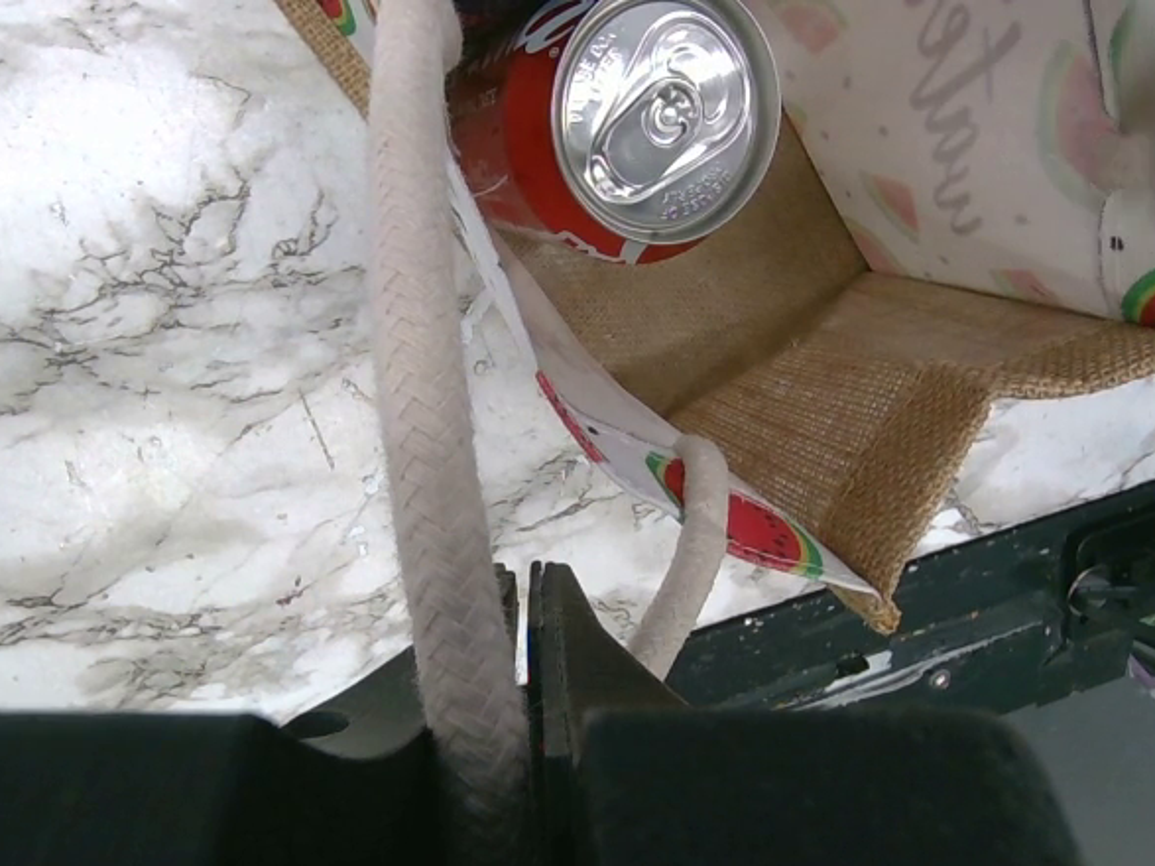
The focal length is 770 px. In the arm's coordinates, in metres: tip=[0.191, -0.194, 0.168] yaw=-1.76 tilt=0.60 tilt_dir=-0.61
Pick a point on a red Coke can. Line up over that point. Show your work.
Red Coke can: pixel (614, 128)
Spot straight below the gripper: (427, 400)
Gap right in the picture ≈ 0.030 m
Gap up in the picture ≈ 0.084 m
Picture right, in the arm's axes = (cos(yaw), sin(yaw)) = (cos(-1.76), sin(-1.76)) = (-0.188, -0.982)
Picture up, in the arm's axes = (-sin(yaw), cos(yaw)) = (0.982, -0.188)
Move = gap right × picture right + gap up × picture up = 0.030 × (-0.188, -0.982) + 0.084 × (0.982, -0.188) = (0.077, -0.045) m
Goal = tip + move = (0.191, -0.194) + (0.077, -0.045) = (0.268, -0.239) m
Distance to move = √(0.077² + (-0.045)²) = 0.089 m
Lined up before moving (within 0.02 m)? 0.089 ≥ 0.02, so no
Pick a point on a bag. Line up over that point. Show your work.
Bag: pixel (845, 382)
Spot straight below the gripper: (427, 400)
Gap right in the picture ≈ 0.104 m
Gap up in the picture ≈ 0.022 m
Picture right, in the arm's axes = (cos(yaw), sin(yaw)) = (cos(-1.76), sin(-1.76)) = (-0.188, -0.982)
Picture up, in the arm's axes = (-sin(yaw), cos(yaw)) = (0.982, -0.188)
Move = gap right × picture right + gap up × picture up = 0.104 × (-0.188, -0.982) + 0.022 × (0.982, -0.188) = (0.002, -0.106) m
Goal = tip + move = (0.191, -0.194) + (0.002, -0.106) = (0.193, -0.300) m
Distance to move = √(0.002² + (-0.106)²) = 0.106 m
Lined up before moving (within 0.02 m)? 0.106 ≥ 0.02, so no
